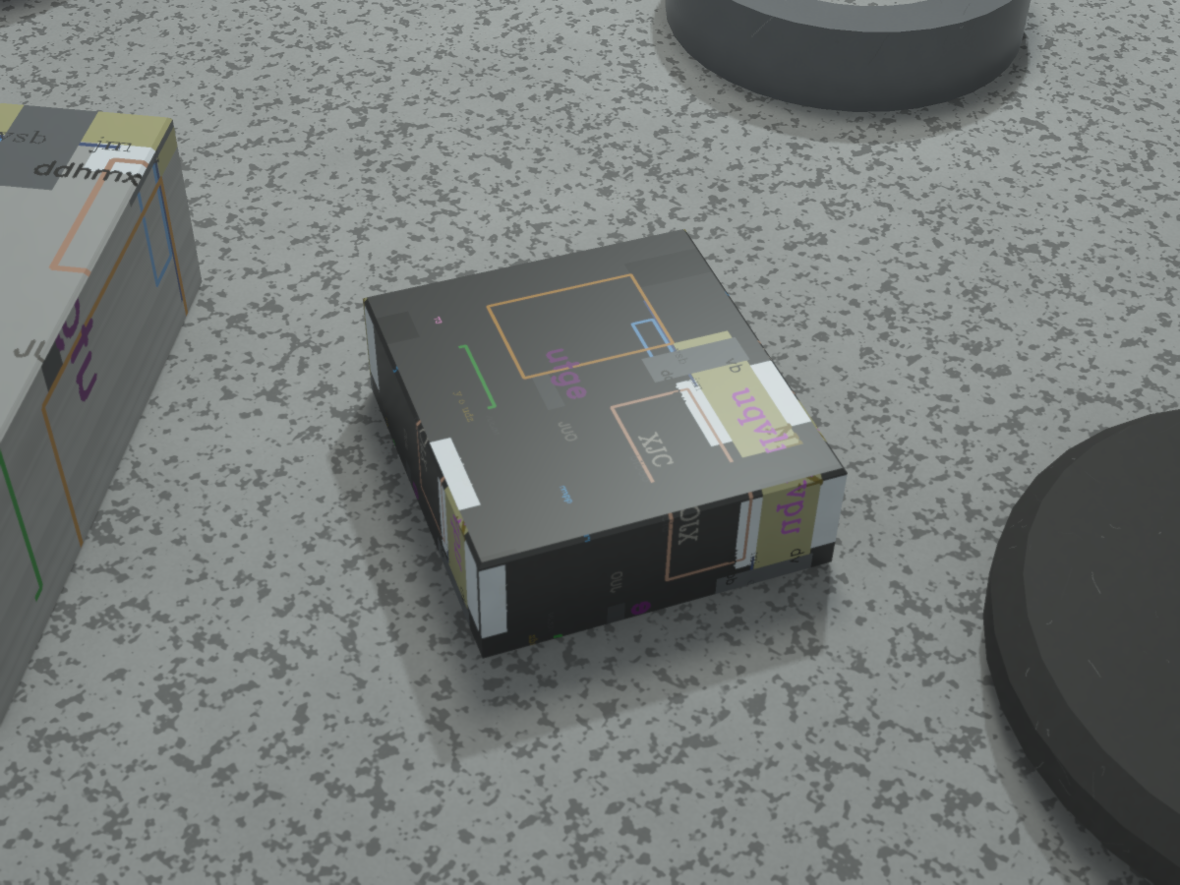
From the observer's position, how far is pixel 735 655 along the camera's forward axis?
320mm

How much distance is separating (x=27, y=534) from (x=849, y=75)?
0.244 metres

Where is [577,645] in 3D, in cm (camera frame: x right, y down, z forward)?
(-0.2, 3.8, 32.1)

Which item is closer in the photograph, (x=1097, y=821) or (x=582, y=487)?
(x=1097, y=821)

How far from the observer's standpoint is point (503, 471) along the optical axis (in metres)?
0.316

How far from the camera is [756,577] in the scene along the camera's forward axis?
0.331 metres

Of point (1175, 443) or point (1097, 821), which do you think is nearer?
point (1097, 821)

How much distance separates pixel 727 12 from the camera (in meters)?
0.448

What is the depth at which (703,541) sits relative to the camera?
0.317 m

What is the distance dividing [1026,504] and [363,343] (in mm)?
149

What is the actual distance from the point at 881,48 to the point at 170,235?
0.617 feet

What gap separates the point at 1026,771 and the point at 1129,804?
1.00 inches

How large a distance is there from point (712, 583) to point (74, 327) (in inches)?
5.12

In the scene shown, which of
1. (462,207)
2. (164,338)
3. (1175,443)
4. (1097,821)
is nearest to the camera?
(1097,821)

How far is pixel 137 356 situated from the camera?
356mm

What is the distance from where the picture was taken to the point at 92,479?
1.109 ft

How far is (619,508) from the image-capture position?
1.017 ft

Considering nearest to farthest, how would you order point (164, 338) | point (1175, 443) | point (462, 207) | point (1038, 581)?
point (1038, 581)
point (1175, 443)
point (164, 338)
point (462, 207)

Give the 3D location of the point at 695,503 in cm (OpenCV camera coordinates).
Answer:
(1.9, 1.1, 31.1)

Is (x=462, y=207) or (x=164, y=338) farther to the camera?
(x=462, y=207)

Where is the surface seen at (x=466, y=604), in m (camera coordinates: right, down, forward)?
(-0.023, 0.030, 0.320)

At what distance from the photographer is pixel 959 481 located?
354 mm

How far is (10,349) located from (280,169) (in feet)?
0.437
